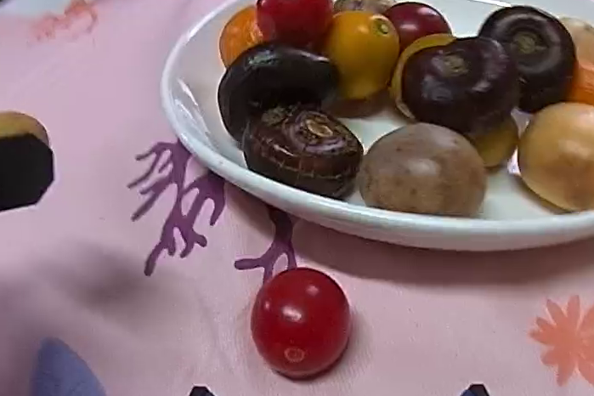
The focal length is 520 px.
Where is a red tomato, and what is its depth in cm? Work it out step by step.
Location: (302, 318)
Opposite edges: (300, 268), (300, 377)
Apparent span = 377 - 268 = 109 px
Actual span ~ 3.1 cm
Distance from the camera = focal length * actual span / apparent span = 520 * 3.1 / 109 = 14.8 cm
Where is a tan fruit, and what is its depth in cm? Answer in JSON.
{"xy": [576, 156], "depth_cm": 15.8}
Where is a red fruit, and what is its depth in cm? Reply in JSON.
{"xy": [411, 19], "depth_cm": 21.8}
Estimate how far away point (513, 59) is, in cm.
16.3
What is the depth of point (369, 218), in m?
0.14
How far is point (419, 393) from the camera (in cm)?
14.5
